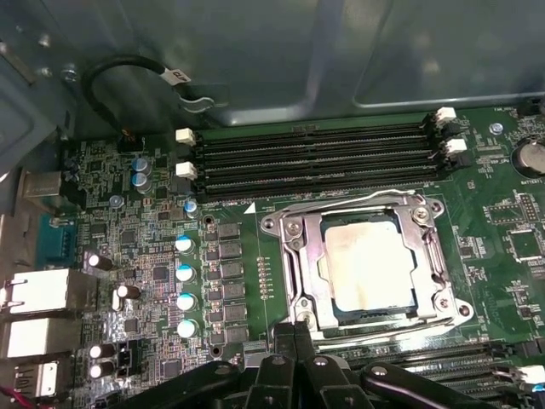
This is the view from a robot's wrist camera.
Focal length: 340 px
- Say how far point (377, 132) is from point (73, 335). Measure in cm.
= 19.1
- What is the depth value of point (518, 287) (cm)?
= 17.6
- Not the pixel distance, the real one: how far is point (41, 378) from point (301, 101) (cm)?
= 18.3
